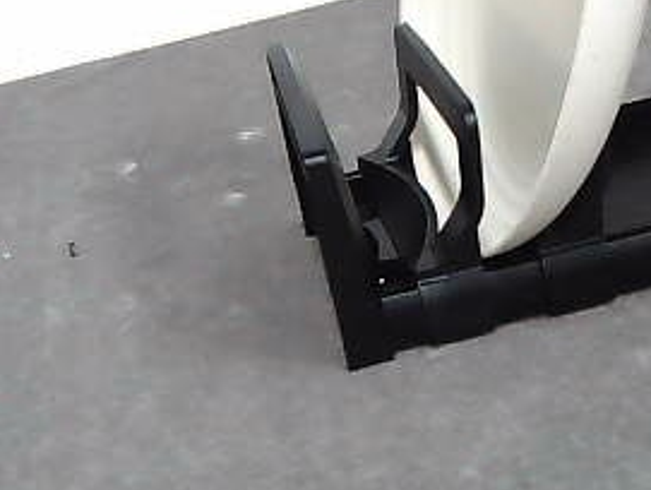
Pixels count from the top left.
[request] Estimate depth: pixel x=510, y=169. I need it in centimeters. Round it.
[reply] 36 cm.
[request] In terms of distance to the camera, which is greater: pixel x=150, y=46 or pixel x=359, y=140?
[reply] Pixel x=150, y=46.
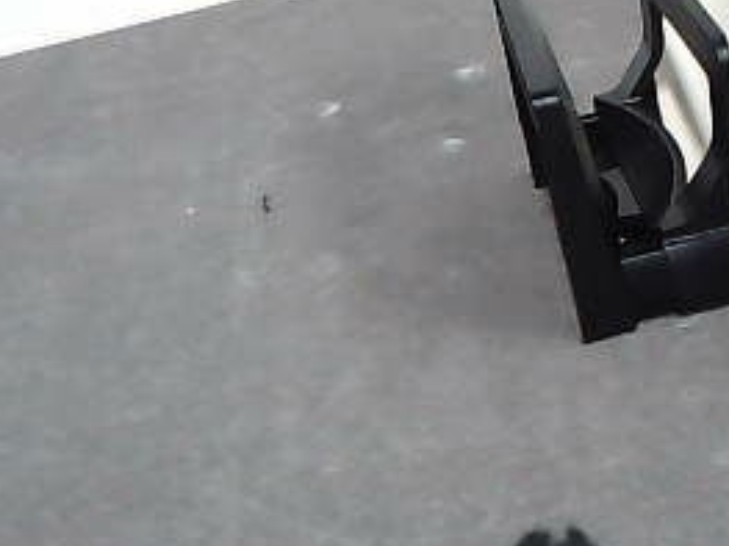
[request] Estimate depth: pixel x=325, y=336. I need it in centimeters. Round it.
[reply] 41 cm.
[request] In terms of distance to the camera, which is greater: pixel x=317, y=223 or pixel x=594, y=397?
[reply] Pixel x=317, y=223.
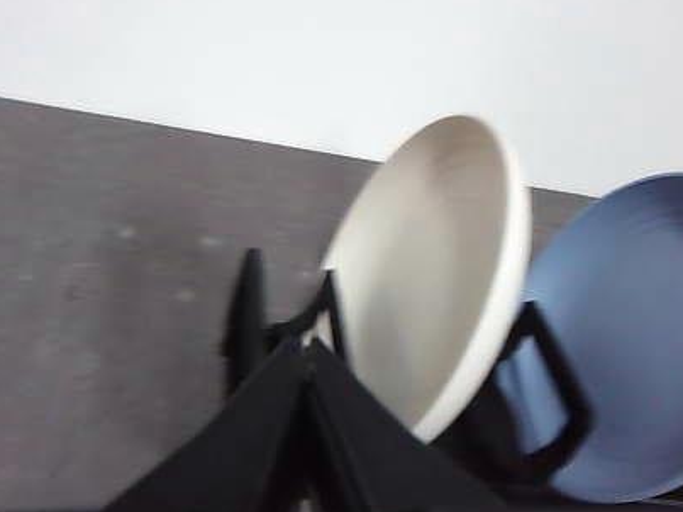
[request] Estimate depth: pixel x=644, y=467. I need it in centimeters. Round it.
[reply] 44 cm.
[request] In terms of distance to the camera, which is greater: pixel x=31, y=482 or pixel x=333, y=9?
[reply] Pixel x=333, y=9.
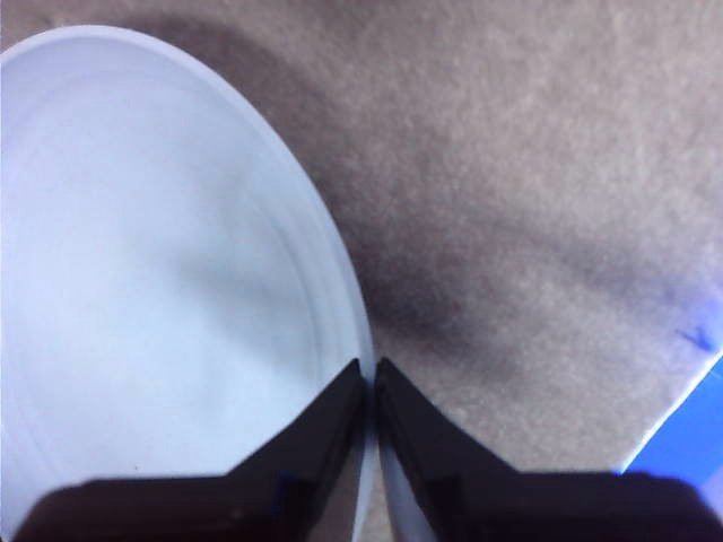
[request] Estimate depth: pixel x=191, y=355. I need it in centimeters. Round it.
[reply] 18 cm.
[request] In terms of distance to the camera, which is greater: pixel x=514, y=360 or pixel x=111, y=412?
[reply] Pixel x=111, y=412.
